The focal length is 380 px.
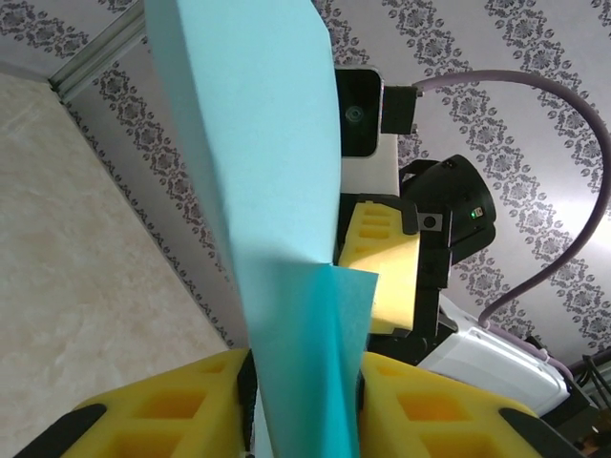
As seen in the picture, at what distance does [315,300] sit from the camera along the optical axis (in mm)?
92

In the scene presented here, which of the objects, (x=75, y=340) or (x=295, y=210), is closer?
(x=295, y=210)

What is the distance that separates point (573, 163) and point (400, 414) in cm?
77.9

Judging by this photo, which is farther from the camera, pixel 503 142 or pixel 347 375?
pixel 503 142

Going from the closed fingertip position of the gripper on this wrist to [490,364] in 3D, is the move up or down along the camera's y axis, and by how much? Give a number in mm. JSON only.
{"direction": "down", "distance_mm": 83}

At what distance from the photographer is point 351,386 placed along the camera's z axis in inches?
3.10

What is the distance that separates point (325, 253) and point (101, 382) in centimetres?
44.0

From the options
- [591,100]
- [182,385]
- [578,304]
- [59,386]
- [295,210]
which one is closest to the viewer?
[182,385]

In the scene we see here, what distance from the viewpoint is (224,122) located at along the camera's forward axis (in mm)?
73

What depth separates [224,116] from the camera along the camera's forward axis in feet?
0.241

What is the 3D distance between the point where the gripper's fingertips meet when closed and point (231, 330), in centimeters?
73.1

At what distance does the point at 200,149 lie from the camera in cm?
7.2

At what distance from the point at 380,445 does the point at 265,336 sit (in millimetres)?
30

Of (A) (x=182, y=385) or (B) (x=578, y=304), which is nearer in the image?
(A) (x=182, y=385)

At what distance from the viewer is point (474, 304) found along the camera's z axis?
28.37 inches

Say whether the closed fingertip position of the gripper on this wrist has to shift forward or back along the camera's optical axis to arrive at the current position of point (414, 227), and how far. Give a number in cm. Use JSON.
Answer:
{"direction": "forward", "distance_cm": 4.7}

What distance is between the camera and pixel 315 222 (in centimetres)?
10.6

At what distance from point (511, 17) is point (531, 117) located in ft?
0.569

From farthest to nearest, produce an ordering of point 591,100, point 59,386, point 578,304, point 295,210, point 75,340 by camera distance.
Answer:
point 578,304 → point 591,100 → point 75,340 → point 59,386 → point 295,210

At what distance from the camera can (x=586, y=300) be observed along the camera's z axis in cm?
70.2

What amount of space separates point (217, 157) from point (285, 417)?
56 millimetres

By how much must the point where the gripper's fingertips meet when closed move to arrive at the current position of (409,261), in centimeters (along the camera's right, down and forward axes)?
(3.7, -2.4, 3.5)

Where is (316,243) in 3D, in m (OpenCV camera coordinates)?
(0.005, 0.003, 0.105)

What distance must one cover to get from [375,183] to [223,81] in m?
0.131

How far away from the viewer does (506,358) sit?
1.098 ft

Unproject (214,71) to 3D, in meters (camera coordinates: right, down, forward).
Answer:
(-0.016, -0.031, 0.071)

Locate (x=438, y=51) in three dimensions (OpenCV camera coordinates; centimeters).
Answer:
(24.5, -31.9, 65.5)
